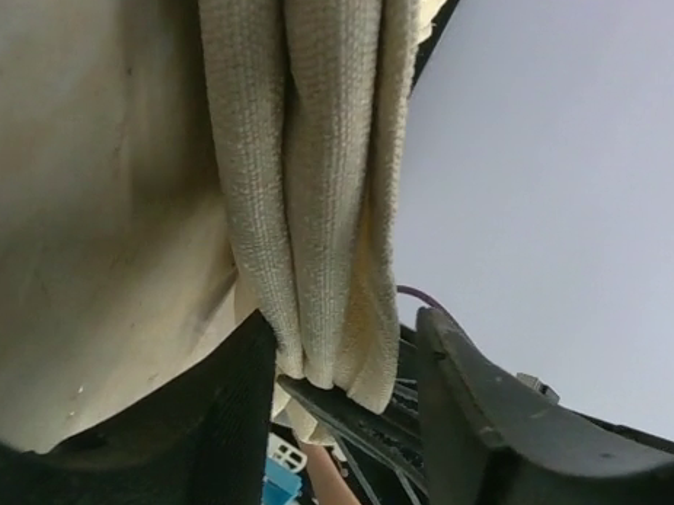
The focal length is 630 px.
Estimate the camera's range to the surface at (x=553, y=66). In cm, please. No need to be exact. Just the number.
70
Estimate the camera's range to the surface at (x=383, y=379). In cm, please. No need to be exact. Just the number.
15
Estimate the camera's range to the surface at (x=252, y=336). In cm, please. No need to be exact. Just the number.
12
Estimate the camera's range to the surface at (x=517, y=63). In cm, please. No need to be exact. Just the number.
70
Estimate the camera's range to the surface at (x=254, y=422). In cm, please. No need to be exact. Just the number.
8
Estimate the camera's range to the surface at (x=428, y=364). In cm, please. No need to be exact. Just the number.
11
